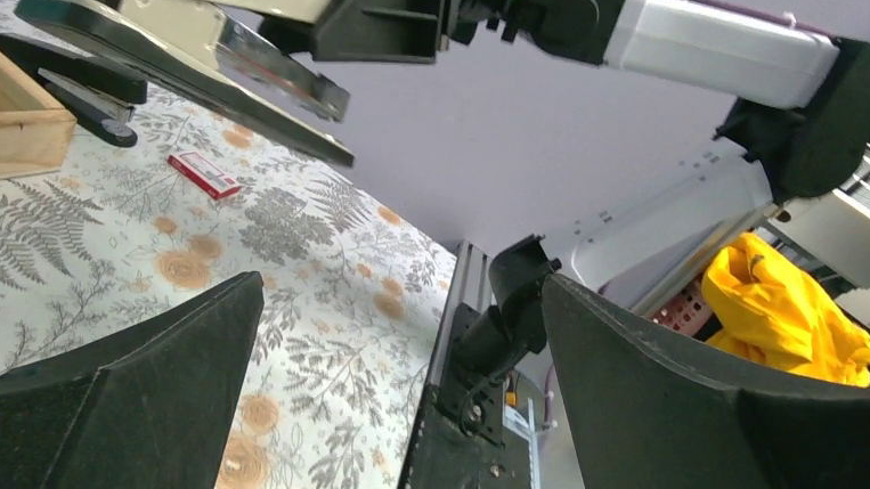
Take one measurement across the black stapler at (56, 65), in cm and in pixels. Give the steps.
Actual size: about 13.6 cm
Edges: (6, 33), (132, 114)
Size in the image = sqrt((132 - 6)^2 + (114 - 33)^2) = 150 px
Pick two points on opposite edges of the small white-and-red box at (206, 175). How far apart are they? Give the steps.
Actual size: about 7.1 cm
Edges: (178, 153), (230, 194)
Size in the image = sqrt((230 - 178)^2 + (194 - 153)^2) = 66 px
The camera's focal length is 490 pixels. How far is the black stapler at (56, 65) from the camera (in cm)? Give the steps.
Depth = focal length * actual size / size in the image = 490 * 13.6 / 150 = 44.4 cm
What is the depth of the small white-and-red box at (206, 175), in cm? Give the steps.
Depth = focal length * actual size / size in the image = 490 * 7.1 / 66 = 52.7 cm
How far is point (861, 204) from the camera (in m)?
0.77
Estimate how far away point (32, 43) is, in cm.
46.5
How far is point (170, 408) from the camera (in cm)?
9.2
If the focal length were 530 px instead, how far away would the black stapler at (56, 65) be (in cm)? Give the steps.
Depth = focal length * actual size / size in the image = 530 * 13.6 / 150 = 48.1 cm
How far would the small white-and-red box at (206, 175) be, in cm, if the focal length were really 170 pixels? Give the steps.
Depth = focal length * actual size / size in the image = 170 * 7.1 / 66 = 18.3 cm
